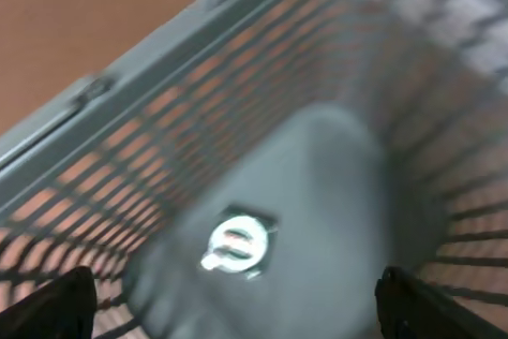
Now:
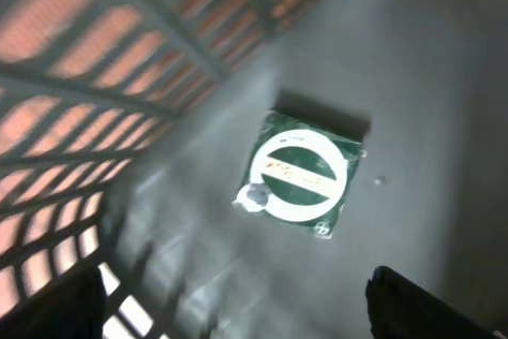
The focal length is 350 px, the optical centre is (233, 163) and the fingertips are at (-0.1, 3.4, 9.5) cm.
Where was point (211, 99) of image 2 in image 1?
[191, 205]
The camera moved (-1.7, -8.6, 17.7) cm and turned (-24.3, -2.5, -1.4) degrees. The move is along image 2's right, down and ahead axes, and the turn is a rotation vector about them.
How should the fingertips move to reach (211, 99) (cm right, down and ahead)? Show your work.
In image 1: (191, 205)
Lens distortion: small
Corrected for the turn = (191, 205) rotated by (24.3, 2.5, 1.4) degrees = (206, 52)
Disparity in y = 52 - 99 = -47 px
Pixels from centre = 52 - 163 = -111 px
Depth = (focal length * move down - pixels from centre * move ahead) / disparity = (350 * (-8.6) - (-111) * 17.7) / (-47) = (-3010 - (-1964.7)) / (-47) = -1045.3 / (-47) = 22.2 cm
Right of the camera = (x - centre x) * depth / focal length = (211 - 233) * 22.2 / 350 = -1.4 cm
Down from the camera = (y - centre y) * depth / focal length = (99 - 163) * 22.2 / 350 = -4.1 cm
Offset = (right, down, depth) - fingertips = (-1.4, -4.1, 22.2) - (-0.1, 3.4, 9.5) = (-1.3, -7.5, 12.7) cm
Between the fingers? no
